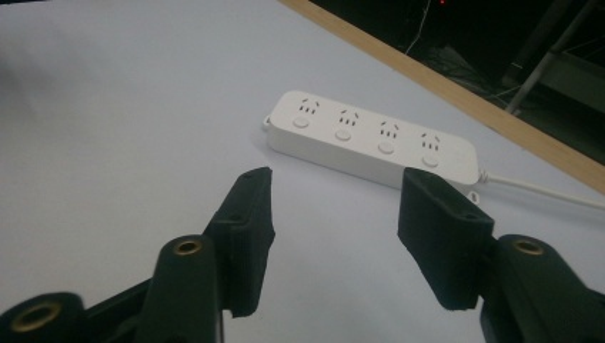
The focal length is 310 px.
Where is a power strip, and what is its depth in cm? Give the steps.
Position in the image: (347, 139)
Endpoints: (268, 116), (478, 177)
Size in pixels = sqrt((478 - 268)^2 + (177 - 116)^2) = 219 px
Actual size ≈ 20.0 cm
Distance = focal length * actual size / size in pixels = 310 * 20.0 / 219 = 28.3 cm
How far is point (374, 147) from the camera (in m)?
0.287
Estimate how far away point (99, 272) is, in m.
0.210
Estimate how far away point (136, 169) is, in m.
0.273
